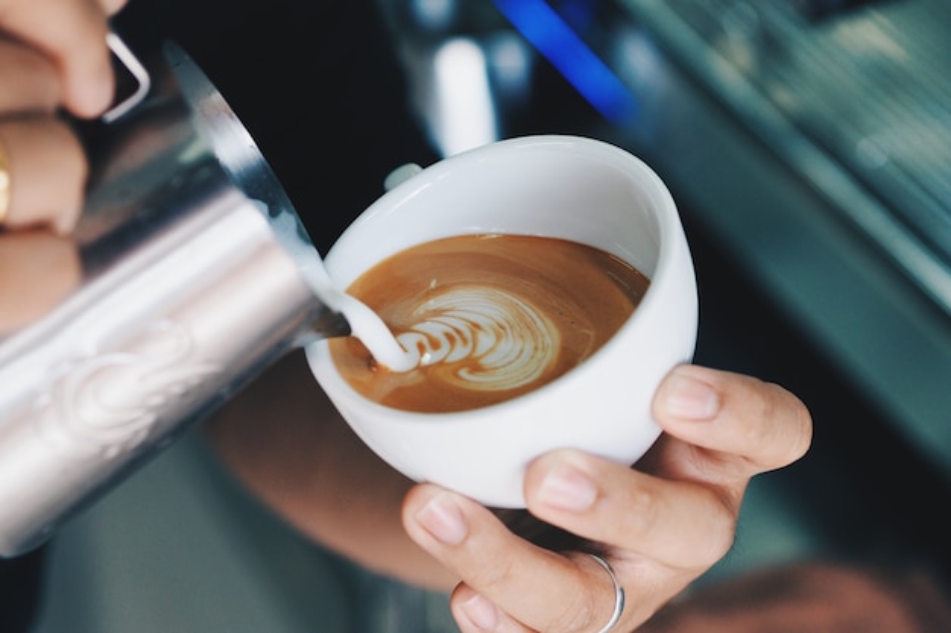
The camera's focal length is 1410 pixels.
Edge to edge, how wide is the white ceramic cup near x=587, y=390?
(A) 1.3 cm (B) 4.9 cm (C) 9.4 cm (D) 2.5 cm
C

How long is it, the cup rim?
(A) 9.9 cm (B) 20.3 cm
A

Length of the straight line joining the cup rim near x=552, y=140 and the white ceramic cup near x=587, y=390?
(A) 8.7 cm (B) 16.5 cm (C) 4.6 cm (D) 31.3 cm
A

